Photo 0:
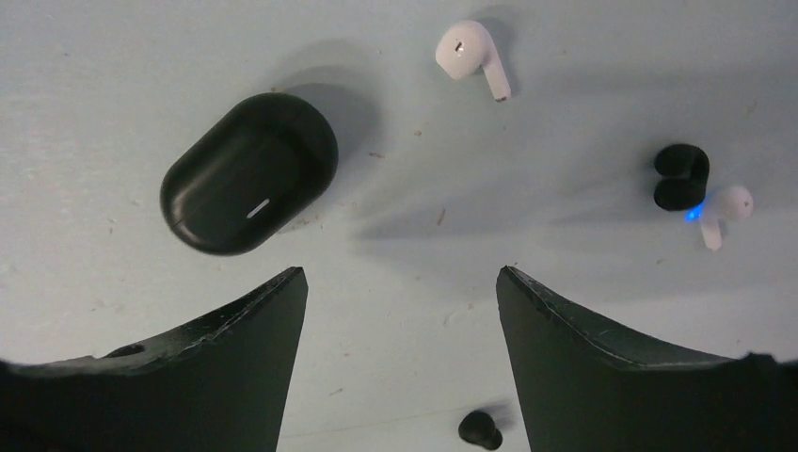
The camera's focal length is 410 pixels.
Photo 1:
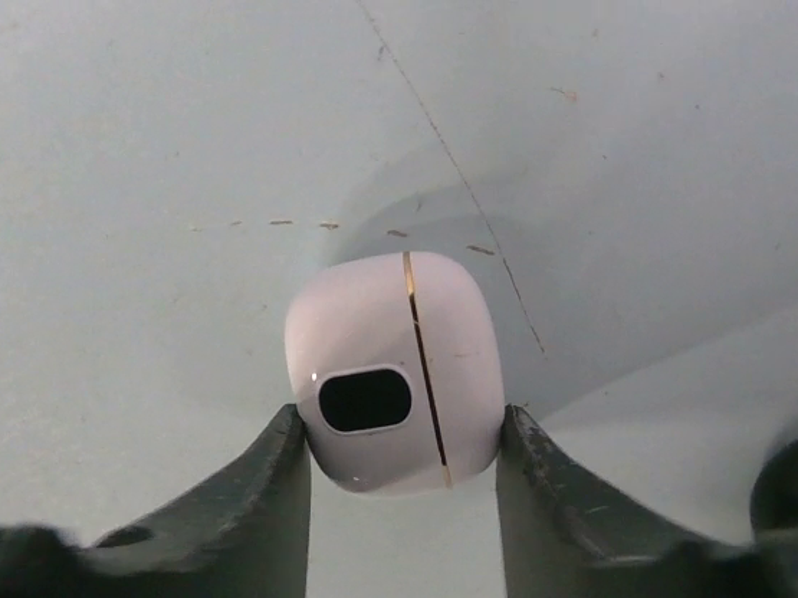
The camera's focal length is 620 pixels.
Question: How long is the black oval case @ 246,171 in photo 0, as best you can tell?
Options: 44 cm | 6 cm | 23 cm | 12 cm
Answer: 6 cm

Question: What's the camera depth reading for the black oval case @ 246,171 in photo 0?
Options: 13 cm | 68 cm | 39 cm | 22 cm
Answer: 13 cm

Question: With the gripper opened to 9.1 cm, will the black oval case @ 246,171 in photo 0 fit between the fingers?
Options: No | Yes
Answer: Yes

